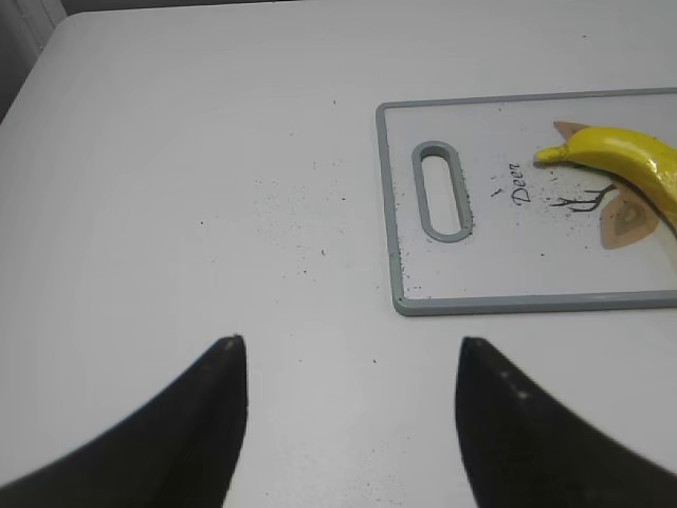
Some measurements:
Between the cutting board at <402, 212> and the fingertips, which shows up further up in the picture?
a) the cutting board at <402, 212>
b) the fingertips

a

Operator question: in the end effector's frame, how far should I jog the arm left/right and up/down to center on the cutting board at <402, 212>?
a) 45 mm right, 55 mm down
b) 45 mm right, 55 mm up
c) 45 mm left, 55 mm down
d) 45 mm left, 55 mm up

a

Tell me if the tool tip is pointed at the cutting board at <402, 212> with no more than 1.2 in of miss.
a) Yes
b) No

b

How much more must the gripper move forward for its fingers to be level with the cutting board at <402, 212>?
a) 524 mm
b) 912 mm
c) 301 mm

c

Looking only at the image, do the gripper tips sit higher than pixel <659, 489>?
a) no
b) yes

b

